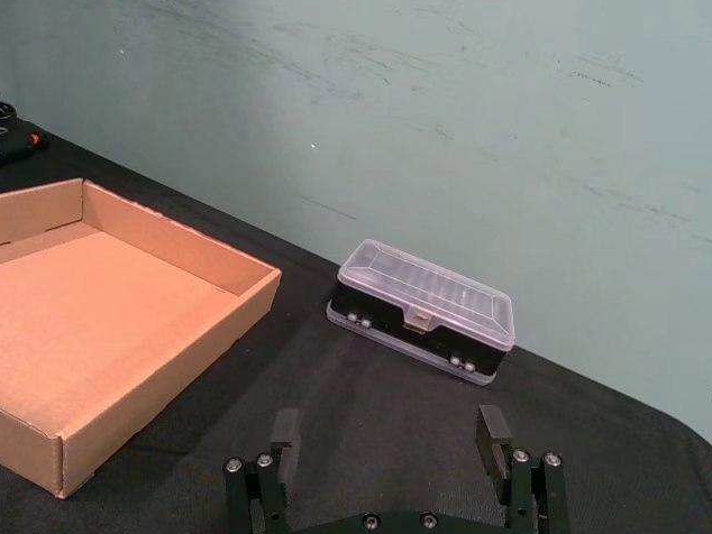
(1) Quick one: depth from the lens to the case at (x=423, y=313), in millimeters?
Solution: The depth is 361 millimeters.
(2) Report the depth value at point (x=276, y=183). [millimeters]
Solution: I'd estimate 775 millimeters.
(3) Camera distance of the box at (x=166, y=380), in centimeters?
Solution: It's roughly 24.2 centimeters from the lens.
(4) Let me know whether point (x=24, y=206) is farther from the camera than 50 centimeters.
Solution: no
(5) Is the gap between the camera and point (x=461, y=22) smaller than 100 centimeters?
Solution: yes
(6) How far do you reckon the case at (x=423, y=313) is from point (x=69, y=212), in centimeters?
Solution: That's roughly 31.6 centimeters.
